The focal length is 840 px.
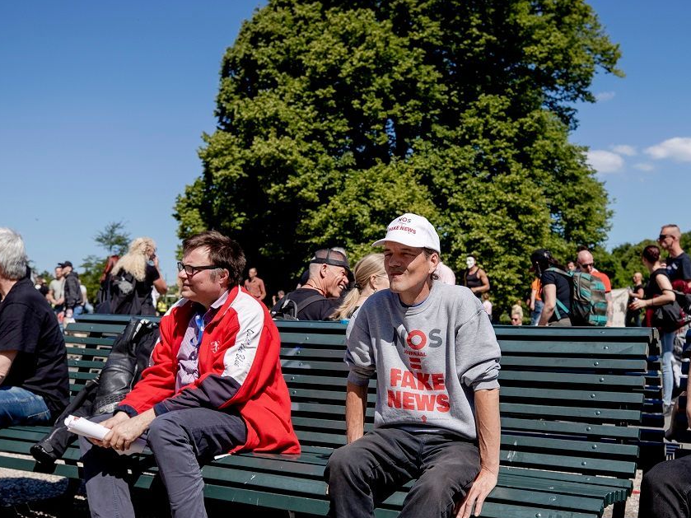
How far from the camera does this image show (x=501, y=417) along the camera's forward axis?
174 inches

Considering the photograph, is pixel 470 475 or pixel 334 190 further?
pixel 334 190

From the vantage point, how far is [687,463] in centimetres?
336

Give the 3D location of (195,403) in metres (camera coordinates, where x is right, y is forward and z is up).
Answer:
(-0.78, 4.43, -0.76)

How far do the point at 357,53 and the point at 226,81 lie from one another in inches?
232

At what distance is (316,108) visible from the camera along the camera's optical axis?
2473 cm

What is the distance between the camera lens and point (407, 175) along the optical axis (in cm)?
2351

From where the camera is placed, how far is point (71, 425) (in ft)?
13.9

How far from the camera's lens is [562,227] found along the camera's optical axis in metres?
26.6

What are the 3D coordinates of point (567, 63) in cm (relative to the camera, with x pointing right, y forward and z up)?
(694, 2622, 609)

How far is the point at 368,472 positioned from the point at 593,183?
80.6 feet

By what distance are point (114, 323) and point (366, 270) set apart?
1.82 metres

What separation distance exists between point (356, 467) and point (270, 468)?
663mm

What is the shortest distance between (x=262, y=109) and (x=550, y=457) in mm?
21182

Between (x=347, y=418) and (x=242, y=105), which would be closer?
(x=347, y=418)

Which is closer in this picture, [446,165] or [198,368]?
[198,368]

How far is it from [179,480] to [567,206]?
77.5 feet

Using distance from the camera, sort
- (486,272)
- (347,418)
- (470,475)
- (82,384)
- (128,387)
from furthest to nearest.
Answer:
(486,272) → (82,384) → (128,387) → (347,418) → (470,475)

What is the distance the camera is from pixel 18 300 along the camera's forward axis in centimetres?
533

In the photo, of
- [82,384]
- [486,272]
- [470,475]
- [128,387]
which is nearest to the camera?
[470,475]

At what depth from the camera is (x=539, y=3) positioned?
2639 centimetres

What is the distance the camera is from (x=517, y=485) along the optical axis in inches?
146

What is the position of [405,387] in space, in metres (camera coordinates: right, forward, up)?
(0.29, 3.99, -0.62)
